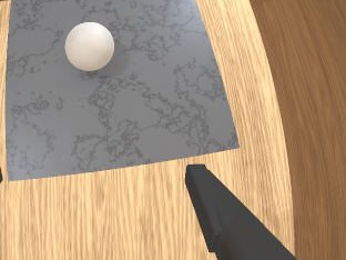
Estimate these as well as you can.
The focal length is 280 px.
Which has the lower depth value, the surface at (32, 85) or the surface at (253, 61)?
surface at (32, 85)

Camera-wise, the surface at (304, 63) or the ball located at (89, 46), which is closer?
ball located at (89, 46)

Find the distance between the surface at (52, 124) and the ball located at (89, 46). I need it in mm.
129

Under 240 millimetres from the camera, the surface at (31, 78)? Yes or no?
no

Tell me the distance from the viewpoint to the surface at (52, 124). I need it in mm.
381

does the camera sit more than 500 millimetres from the surface at (45, 61)
Yes or no?
no

What distance separates the surface at (145, 253) from the camera? I need it in mm.
359

